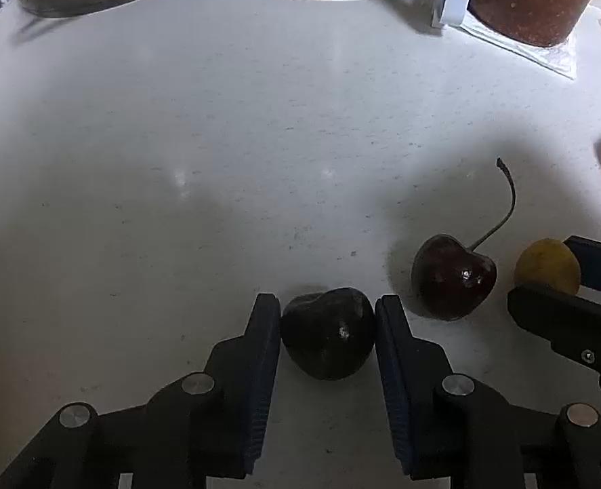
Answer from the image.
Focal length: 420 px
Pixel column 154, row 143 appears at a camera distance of 18.1 cm.
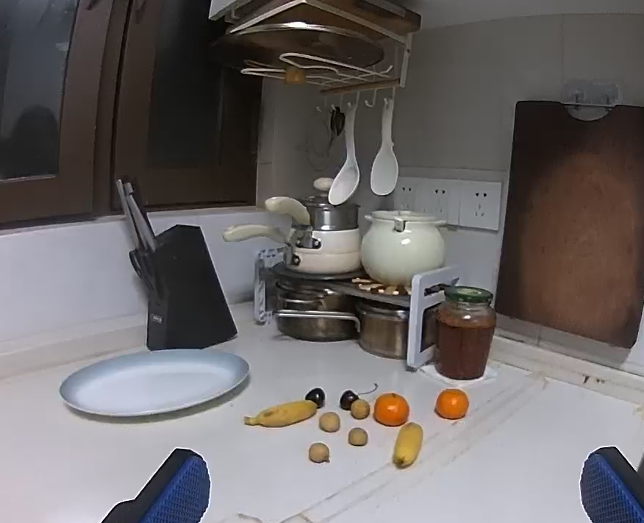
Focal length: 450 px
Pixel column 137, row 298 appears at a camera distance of 86.2 cm.
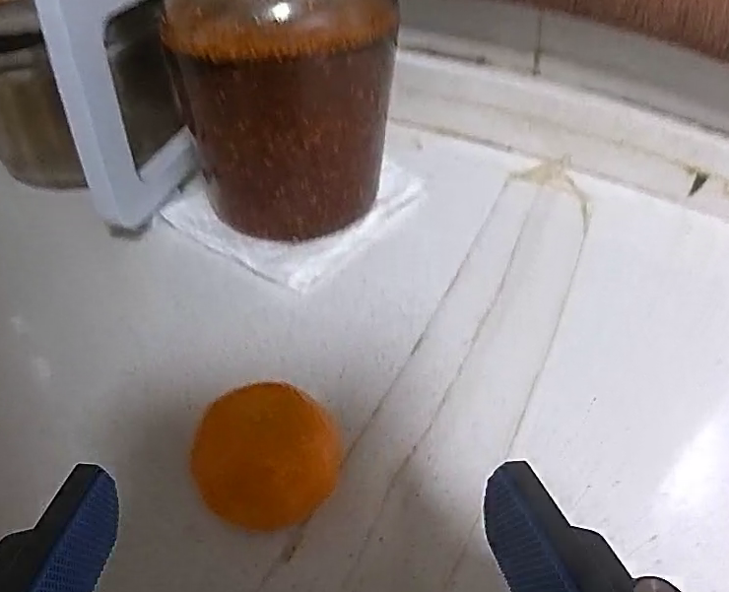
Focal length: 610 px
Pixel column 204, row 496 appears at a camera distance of 17.5 cm.
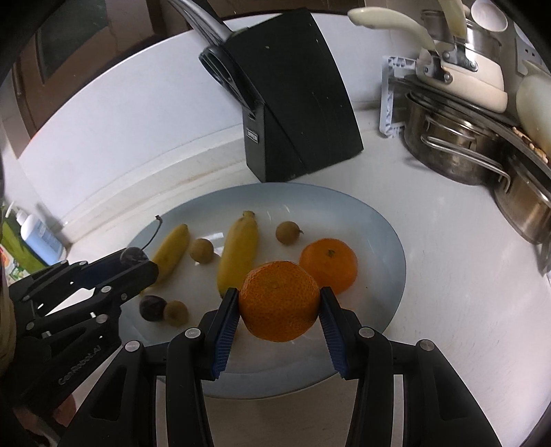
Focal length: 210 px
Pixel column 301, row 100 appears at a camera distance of 20.8 cm.
